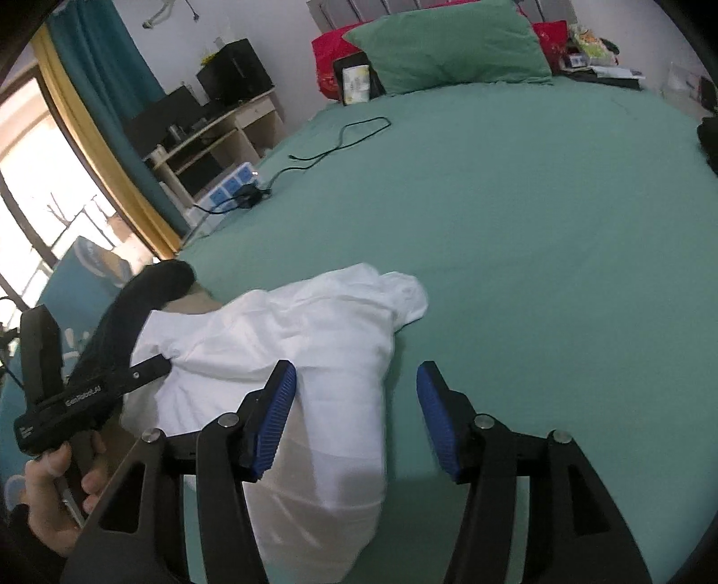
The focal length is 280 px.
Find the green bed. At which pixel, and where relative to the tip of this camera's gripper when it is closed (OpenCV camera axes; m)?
[538, 224], offset (0.160, -0.102, 0.071)

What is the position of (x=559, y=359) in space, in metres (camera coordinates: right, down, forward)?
(0.123, 0.037, 0.131)

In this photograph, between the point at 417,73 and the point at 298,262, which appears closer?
the point at 298,262

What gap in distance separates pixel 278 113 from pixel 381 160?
1.422 meters

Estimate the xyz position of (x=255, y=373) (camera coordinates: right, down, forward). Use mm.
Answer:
(-60, 45, 153)

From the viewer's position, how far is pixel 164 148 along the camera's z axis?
1.064 metres

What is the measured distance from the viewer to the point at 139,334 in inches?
9.01

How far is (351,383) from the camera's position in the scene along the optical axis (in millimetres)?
132

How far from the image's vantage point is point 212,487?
0.049 meters

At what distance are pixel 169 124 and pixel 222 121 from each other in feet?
1.088

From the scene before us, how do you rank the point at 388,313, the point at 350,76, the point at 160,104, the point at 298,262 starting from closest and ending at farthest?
the point at 388,313 → the point at 298,262 → the point at 350,76 → the point at 160,104

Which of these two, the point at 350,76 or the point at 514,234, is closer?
the point at 514,234

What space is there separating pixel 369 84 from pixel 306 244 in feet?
3.107

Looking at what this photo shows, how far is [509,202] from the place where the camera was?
0.231 meters

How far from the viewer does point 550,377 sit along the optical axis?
12.8cm

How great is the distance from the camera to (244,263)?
35.2 centimetres

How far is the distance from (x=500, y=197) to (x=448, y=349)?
176mm

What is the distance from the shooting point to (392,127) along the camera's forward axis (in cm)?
50.3
